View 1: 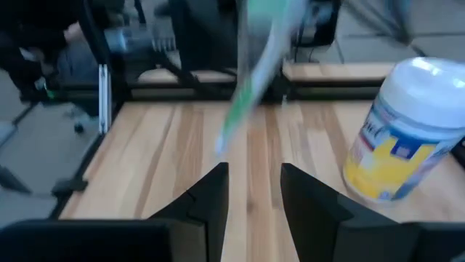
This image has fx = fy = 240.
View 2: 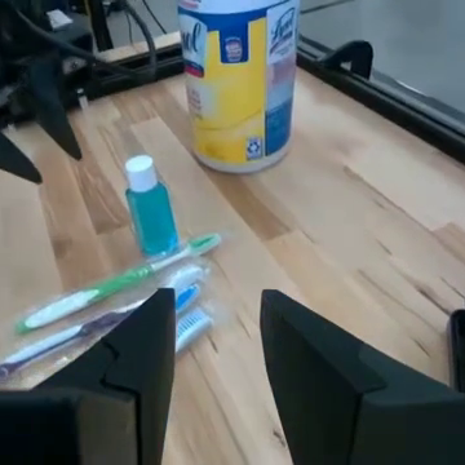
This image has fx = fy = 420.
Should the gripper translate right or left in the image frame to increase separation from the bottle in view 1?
Left.
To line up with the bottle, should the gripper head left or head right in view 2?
Left.
